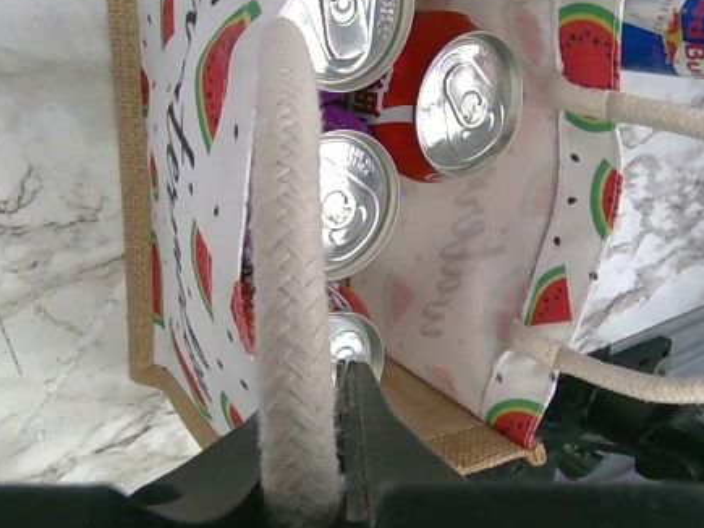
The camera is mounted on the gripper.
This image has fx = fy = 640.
Give the depth of the surface at <699, 119> relative to the camera.
8.2 inches
In this picture, how far from the camera is the surface at <364, 188>?
8.9 inches
nearer the camera? the surface at <546, 60> or the surface at <363, 451>
the surface at <363, 451>
